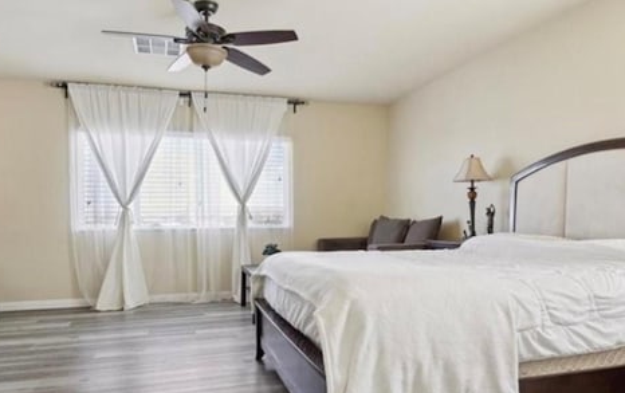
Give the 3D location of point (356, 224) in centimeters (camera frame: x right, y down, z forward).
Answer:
(59, 39, 595)

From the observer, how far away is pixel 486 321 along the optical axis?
1.76 meters

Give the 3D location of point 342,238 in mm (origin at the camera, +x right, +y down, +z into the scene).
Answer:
(392, 551, 5685)

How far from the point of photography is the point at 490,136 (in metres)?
4.05

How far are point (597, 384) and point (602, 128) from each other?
1.79 meters

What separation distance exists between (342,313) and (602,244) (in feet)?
5.63

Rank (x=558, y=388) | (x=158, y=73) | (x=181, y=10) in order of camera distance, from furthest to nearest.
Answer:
(x=158, y=73) → (x=181, y=10) → (x=558, y=388)

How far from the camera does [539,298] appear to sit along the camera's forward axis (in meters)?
1.88

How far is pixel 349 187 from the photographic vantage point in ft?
19.4

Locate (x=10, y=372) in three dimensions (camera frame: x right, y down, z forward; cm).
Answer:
(-202, 118, 282)

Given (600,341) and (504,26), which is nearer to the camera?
(600,341)

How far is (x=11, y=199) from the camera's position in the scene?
15.4ft

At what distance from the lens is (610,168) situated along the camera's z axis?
2.86 m

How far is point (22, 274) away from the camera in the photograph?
4683 millimetres

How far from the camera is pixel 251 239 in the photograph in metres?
5.45

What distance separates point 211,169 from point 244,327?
7.04ft

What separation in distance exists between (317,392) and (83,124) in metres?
4.26

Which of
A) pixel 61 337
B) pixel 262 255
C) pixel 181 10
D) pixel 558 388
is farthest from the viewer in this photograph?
pixel 262 255

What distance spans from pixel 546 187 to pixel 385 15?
1.77m

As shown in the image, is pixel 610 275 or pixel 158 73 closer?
pixel 610 275

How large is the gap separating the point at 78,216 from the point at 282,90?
2756 millimetres

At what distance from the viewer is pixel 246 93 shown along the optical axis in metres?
5.35

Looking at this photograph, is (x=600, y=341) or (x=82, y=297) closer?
(x=600, y=341)
